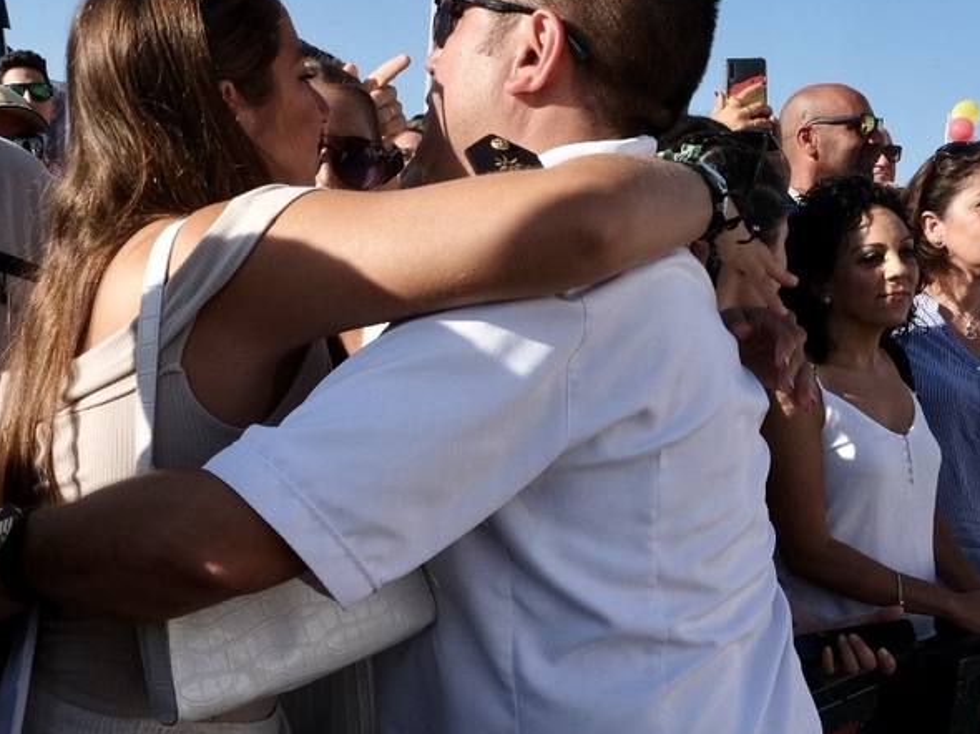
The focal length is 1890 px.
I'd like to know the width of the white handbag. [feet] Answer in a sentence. My estimate is 0.7 feet.
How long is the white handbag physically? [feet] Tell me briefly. Probably 1.1 feet.
